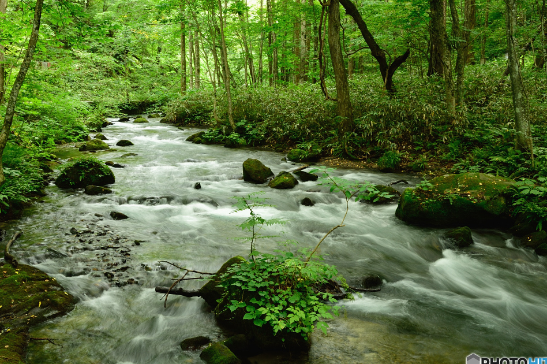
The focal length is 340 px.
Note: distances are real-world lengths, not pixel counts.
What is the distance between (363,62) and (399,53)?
19.0 feet

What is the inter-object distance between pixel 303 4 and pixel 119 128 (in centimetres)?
1170

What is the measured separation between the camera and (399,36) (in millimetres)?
13271

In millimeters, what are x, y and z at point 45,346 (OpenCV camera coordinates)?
(-2241, 1623, 3346)

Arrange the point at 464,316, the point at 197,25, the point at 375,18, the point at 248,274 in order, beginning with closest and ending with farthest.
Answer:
the point at 248,274, the point at 464,316, the point at 375,18, the point at 197,25

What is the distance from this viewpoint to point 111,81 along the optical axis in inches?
996

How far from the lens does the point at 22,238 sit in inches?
215

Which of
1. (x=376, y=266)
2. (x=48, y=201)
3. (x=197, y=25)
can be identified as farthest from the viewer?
(x=197, y=25)

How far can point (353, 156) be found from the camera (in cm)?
1142

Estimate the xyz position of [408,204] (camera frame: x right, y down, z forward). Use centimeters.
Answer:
(276, 47, 698)

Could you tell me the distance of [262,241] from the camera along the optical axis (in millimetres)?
6222

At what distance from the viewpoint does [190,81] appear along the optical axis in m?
26.5

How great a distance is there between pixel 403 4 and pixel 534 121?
18.6ft

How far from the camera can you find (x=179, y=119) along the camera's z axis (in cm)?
2063

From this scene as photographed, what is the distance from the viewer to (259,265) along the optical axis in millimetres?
3693

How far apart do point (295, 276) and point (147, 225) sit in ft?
13.5

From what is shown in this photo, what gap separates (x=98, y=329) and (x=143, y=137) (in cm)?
1357

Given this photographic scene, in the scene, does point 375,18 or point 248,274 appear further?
point 375,18

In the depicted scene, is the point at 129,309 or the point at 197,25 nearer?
the point at 129,309

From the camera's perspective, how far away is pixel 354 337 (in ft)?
11.9

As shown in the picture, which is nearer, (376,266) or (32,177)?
(376,266)

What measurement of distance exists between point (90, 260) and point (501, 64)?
50.0 ft

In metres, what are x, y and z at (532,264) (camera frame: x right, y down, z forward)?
(4.10, 1.30, 5.41)
